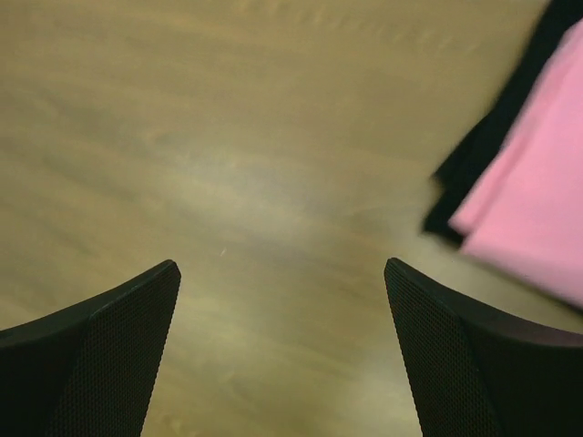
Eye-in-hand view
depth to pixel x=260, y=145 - 37 centimeters.
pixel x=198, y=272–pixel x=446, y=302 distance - 32 centimeters.
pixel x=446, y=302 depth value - 10 centimeters.
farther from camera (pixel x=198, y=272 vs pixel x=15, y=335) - Pixel x=198, y=272.
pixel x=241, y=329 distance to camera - 37 centimeters.
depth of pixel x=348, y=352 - 34 centimeters.
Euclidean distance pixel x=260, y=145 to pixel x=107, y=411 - 31 centimeters.
